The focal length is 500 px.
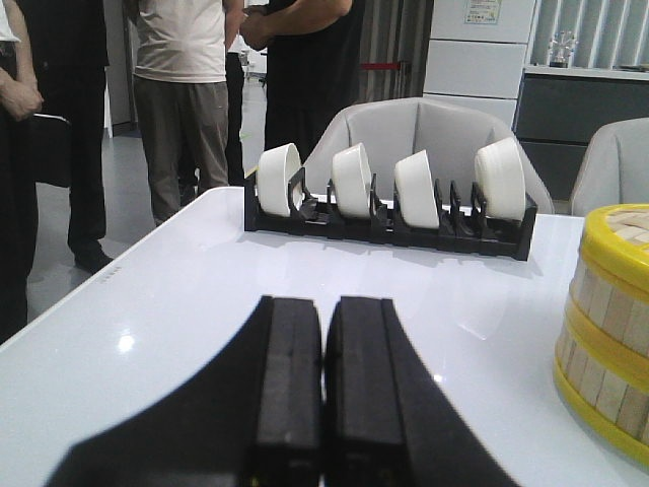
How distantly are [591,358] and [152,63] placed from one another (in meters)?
2.066

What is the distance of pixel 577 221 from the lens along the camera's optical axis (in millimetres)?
849

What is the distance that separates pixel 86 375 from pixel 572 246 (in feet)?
2.158

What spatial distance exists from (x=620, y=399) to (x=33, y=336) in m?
0.486

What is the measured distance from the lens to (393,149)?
3.396ft

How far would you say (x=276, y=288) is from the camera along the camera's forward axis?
0.569 metres

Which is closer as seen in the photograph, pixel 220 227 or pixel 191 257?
pixel 191 257

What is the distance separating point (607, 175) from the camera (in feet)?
3.166

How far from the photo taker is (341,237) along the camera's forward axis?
2.333ft

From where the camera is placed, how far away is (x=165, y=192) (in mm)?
2436

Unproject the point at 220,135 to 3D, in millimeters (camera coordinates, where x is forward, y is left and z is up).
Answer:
(2313, 486, 398)

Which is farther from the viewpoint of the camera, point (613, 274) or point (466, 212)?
point (466, 212)

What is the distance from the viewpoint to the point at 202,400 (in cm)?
7.5

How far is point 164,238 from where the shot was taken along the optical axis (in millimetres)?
690

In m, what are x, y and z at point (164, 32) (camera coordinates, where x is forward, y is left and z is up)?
(1.998, 0.640, 0.750)

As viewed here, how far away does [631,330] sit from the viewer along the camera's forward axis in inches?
13.49

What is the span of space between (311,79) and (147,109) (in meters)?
1.020

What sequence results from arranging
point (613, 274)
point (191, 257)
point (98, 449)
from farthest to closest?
point (191, 257)
point (613, 274)
point (98, 449)

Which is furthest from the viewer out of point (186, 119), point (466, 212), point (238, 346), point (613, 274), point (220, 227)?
point (186, 119)

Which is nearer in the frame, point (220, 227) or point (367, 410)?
point (367, 410)

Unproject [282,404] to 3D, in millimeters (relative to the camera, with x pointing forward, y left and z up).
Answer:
(79, 7, -29)

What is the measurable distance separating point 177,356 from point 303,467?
398 millimetres

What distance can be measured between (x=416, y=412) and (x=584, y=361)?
36.6 cm
